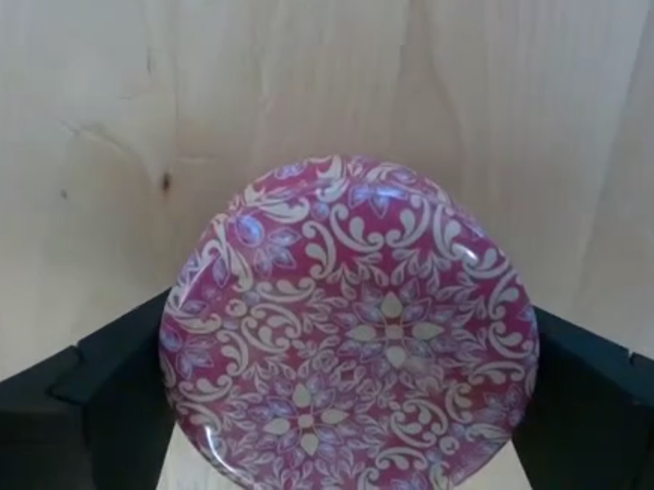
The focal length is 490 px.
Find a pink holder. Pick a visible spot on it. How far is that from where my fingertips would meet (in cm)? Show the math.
Where the fingertips would meet: at (333, 309), depth ≈ 11.0 cm
Pink holder: at (349, 331), depth ≈ 7.9 cm
Forward = object depth − fingertip depth = 7.9 − 11.0 = -3.1 cm
Right of the fingertips ≈ 0.0 cm
Down from the fingertips ≈ -0.2 cm
Straight-line distance = √(forward² + right² + down²) = √((-3.1)² + 0.0² + (-0.2)²) = 3.1 cm
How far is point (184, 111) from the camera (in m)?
0.11
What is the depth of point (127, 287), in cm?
11.9
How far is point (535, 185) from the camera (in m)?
0.11
